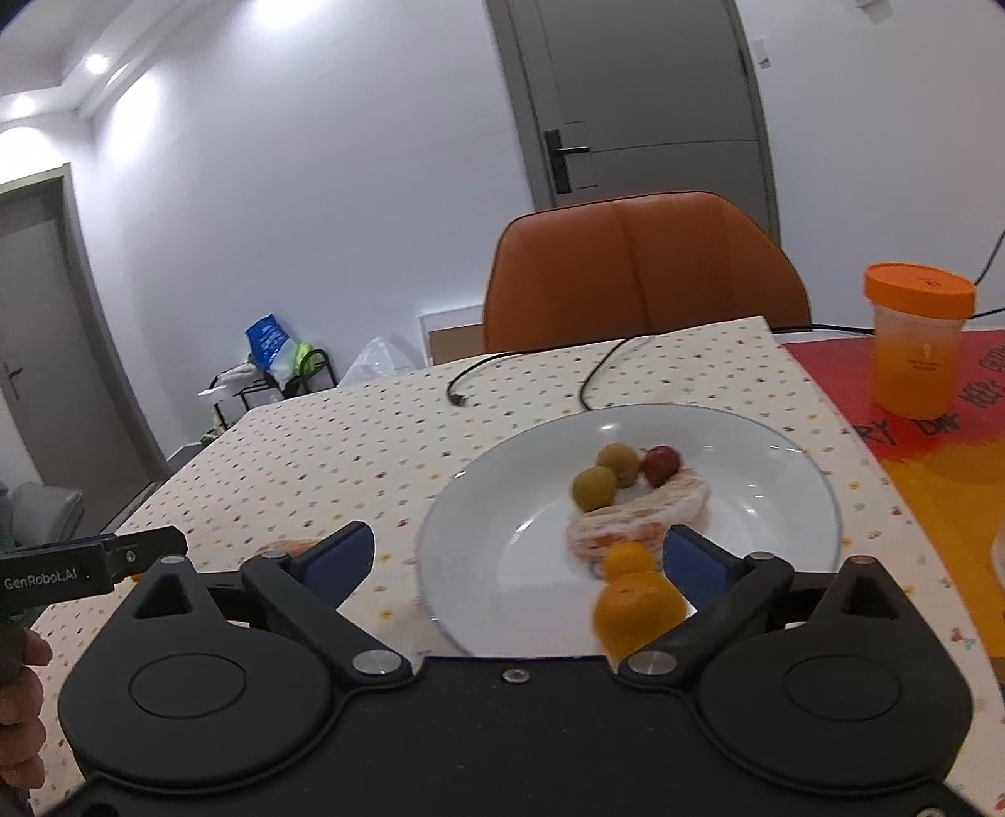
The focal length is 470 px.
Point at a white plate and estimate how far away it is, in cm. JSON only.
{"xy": [504, 588], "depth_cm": 22.9}
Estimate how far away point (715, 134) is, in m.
1.317
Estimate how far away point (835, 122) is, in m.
0.820
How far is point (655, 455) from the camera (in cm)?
27.0
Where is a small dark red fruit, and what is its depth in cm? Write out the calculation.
Position in the image: (661, 460)
Endpoints: (644, 475), (677, 452)
Apparent size = √((677 - 644)² + (475 - 452)²) = 40 px
Physical size ≈ 2.4 cm
Depth = focal length × physical size / apparent size = 470 × 2.4 / 40 = 28.2 cm
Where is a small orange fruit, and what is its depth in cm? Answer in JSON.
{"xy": [626, 557], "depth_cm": 20.3}
